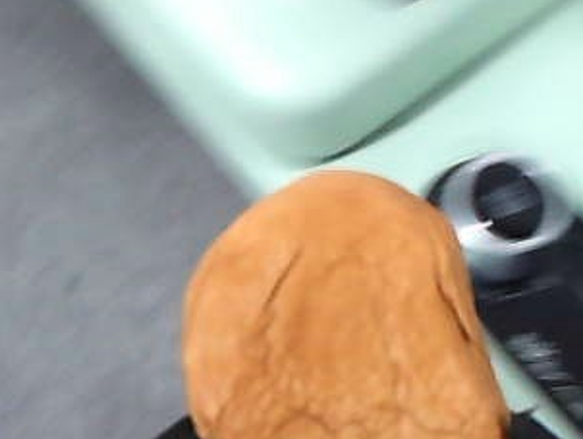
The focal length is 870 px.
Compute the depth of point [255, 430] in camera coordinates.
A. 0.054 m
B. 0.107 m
B. 0.107 m
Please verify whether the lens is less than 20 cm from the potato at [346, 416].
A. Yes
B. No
A. Yes
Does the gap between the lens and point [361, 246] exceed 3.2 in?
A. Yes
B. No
A. Yes
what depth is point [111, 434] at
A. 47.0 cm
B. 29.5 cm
B. 29.5 cm
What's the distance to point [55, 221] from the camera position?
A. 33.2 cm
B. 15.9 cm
A. 33.2 cm
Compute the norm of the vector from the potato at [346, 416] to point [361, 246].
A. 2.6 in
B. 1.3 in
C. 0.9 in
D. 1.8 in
C. 0.9 in
